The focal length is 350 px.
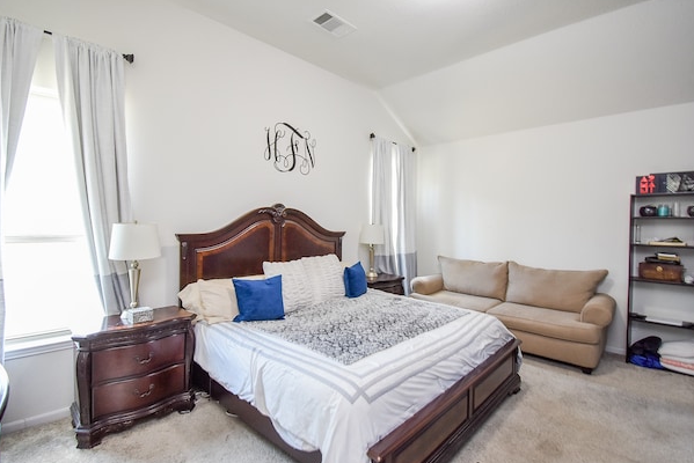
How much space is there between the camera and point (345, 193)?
436cm

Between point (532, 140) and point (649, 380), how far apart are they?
2.77 metres

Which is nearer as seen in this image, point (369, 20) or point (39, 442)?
point (39, 442)

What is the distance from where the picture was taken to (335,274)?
344 centimetres

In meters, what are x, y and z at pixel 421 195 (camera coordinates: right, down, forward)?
(1.15, -0.57, 5.47)

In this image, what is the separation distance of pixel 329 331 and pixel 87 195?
192cm

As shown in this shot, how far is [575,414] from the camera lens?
2557mm

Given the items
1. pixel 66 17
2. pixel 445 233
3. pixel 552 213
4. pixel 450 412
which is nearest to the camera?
pixel 450 412

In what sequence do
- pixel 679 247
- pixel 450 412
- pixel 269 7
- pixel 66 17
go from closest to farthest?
1. pixel 450 412
2. pixel 66 17
3. pixel 269 7
4. pixel 679 247

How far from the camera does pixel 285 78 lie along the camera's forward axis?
3.66 meters

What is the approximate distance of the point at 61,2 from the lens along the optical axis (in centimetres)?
236

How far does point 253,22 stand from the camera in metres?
3.11

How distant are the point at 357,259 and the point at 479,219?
70.3 inches

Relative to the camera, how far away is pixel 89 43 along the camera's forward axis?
2.43 m

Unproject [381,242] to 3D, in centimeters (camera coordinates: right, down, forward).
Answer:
(43, 14, 433)

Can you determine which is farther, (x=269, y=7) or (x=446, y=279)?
(x=446, y=279)

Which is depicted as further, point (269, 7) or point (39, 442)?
point (269, 7)

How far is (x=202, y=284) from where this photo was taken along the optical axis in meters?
2.75

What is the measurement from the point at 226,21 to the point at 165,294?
2.44m

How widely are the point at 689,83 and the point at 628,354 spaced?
8.61 feet

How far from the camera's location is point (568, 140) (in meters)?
4.13

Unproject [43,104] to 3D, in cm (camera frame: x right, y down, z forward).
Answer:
(-214, -89, 242)

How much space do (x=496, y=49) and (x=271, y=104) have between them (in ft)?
7.59
